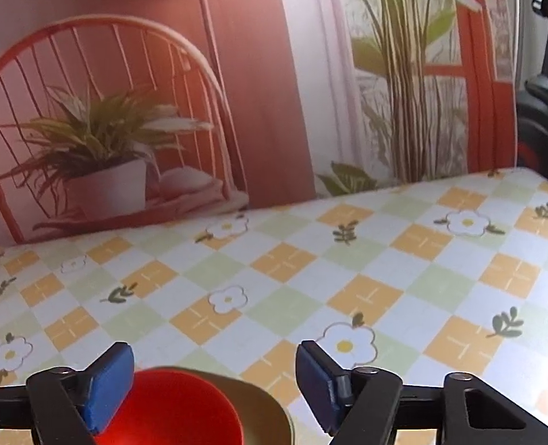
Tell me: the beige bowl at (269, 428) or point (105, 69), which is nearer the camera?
The beige bowl at (269, 428).
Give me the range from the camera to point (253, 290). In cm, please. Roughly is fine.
45 centimetres.
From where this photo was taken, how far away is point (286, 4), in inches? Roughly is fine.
22 inches.
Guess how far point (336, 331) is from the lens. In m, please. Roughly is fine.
0.38 metres.
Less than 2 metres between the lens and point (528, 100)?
Yes.
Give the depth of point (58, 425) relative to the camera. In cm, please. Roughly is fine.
6 centimetres.
